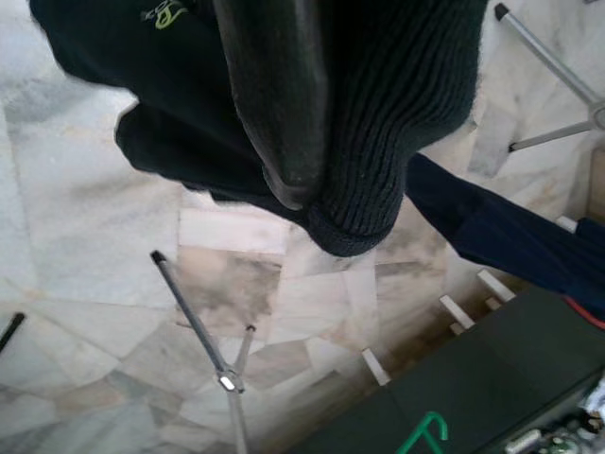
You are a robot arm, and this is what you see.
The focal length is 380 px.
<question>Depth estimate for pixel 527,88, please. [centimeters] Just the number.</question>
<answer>115.1</answer>
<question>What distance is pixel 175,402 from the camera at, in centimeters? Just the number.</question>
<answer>133.1</answer>
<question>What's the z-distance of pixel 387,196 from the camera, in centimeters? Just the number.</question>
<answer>7.6</answer>
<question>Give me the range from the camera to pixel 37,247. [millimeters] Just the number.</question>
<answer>858</answer>
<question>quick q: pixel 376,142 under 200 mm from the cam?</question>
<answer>yes</answer>
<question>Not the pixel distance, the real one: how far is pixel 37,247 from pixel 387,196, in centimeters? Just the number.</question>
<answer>100.6</answer>
